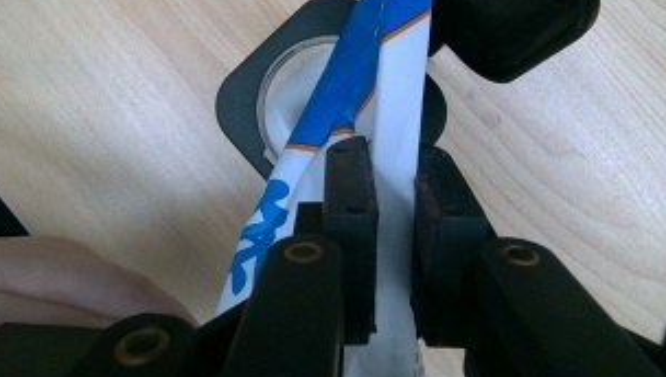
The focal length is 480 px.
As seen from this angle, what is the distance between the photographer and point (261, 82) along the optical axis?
0.18m

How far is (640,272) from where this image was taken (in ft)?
0.84

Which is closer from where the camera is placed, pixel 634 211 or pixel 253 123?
pixel 253 123

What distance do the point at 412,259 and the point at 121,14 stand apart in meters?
0.25

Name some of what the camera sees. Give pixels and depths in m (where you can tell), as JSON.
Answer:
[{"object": "bag", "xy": [380, 64]}, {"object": "small black-rimmed cup", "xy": [266, 106], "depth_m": 0.184}]

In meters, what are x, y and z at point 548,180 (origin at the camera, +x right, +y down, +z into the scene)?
(0.118, -0.004, 0.256)

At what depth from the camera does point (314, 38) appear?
7.10 inches

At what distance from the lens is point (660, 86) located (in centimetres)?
24.7

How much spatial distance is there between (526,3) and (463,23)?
28 mm

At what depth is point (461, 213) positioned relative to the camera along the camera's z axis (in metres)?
0.08

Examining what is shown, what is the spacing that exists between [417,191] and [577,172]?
203 mm

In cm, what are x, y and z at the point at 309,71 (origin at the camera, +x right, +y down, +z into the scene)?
(-0.9, -4.6, 18.3)

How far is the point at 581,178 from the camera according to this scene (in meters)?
0.26

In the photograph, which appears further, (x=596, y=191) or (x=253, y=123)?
(x=596, y=191)

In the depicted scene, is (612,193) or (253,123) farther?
(612,193)

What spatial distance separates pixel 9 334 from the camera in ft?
0.41

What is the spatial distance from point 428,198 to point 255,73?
11.9 cm

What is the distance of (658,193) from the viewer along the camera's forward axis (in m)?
0.25
